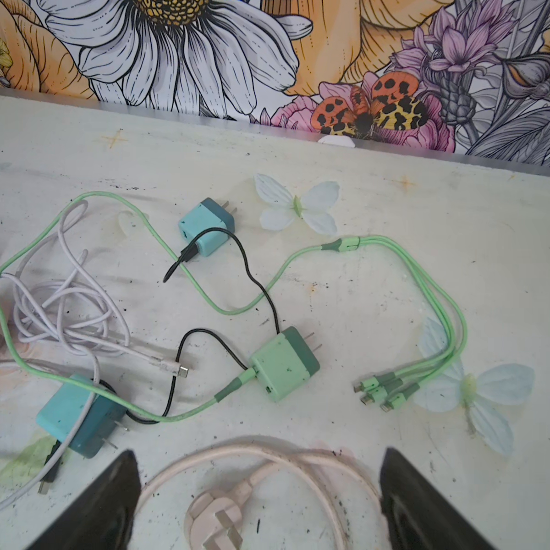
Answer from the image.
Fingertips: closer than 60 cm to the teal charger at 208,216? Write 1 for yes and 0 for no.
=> 1
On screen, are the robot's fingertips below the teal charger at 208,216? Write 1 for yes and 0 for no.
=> 1
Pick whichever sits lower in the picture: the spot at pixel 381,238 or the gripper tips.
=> the gripper tips
